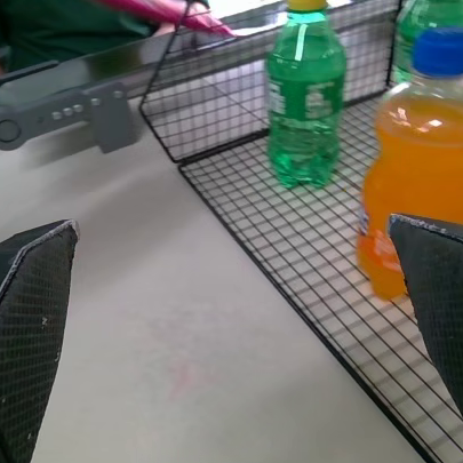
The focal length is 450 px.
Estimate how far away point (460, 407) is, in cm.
7.7
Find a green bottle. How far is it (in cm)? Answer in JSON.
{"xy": [305, 62], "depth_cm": 32.1}
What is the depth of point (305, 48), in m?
0.320
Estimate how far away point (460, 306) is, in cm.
7.6
